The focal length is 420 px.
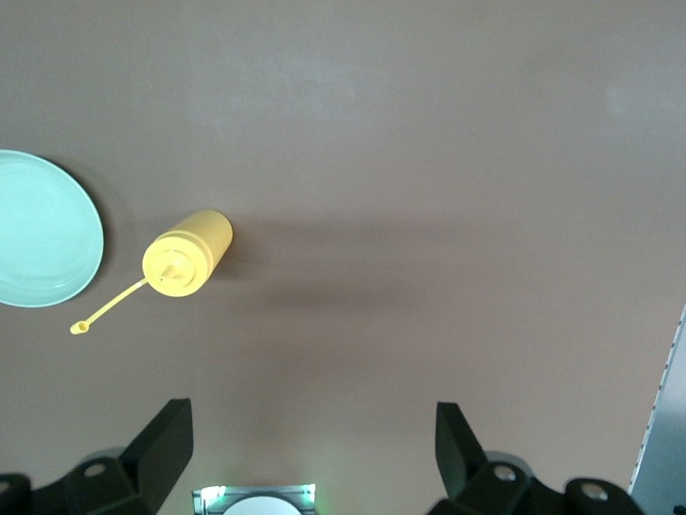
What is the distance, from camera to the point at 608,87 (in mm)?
550

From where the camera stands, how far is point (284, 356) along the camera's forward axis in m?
0.616

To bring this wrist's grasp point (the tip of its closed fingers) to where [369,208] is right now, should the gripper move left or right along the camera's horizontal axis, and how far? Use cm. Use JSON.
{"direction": "right", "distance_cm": 4.3}

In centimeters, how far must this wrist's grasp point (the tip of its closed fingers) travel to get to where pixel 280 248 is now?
42.1

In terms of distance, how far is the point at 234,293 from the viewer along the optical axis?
1.911 ft

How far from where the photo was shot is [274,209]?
0.556 m

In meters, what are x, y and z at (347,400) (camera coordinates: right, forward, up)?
(0.004, 0.645, -0.220)

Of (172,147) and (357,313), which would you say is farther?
(357,313)

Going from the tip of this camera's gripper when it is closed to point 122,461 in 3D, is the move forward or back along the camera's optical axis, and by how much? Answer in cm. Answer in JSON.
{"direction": "back", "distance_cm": 5.0}

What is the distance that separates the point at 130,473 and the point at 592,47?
65.8cm

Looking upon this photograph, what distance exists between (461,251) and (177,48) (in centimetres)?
45.2

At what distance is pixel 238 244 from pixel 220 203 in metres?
0.059

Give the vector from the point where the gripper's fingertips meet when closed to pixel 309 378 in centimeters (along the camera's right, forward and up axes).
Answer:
(-4.4, 46.5, -12.1)

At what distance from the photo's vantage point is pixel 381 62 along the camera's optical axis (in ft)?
1.698

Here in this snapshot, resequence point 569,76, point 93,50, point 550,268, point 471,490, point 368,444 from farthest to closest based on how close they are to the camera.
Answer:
point 368,444 > point 550,268 > point 569,76 > point 93,50 > point 471,490

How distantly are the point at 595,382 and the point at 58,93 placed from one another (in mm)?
878

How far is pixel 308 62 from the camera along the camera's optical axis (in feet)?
1.675

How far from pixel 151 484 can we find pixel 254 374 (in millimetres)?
519

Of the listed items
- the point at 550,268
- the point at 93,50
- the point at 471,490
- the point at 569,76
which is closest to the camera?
the point at 471,490

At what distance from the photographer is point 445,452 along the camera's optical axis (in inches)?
5.26

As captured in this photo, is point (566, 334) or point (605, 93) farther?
point (566, 334)

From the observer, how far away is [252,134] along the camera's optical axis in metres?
0.528

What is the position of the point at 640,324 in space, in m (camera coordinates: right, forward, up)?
(0.470, 0.655, -0.104)

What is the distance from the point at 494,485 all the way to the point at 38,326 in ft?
2.172

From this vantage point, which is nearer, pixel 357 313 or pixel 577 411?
pixel 357 313

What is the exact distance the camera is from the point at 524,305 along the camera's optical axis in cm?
62.8

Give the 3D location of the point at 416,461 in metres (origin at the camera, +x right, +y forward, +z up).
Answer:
(0.118, 0.689, -0.338)
